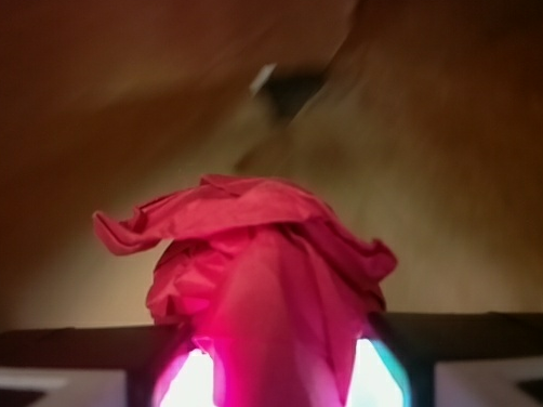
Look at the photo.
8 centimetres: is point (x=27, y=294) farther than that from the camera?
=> yes
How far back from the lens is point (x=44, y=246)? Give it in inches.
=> The range from the camera to point (x=44, y=246) is 5.0 inches.
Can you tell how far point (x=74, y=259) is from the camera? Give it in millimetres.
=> The z-distance from the camera to point (x=74, y=259) is 130 millimetres.
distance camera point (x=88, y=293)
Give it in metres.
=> The distance between the lens and point (x=88, y=293) is 0.129 metres.
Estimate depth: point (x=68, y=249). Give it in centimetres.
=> From the lens, point (x=68, y=249) is about 13.0 centimetres away.
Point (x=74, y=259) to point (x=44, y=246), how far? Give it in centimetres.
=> The real-world distance between point (x=74, y=259) and point (x=44, y=246) is approximately 1.1 centimetres.
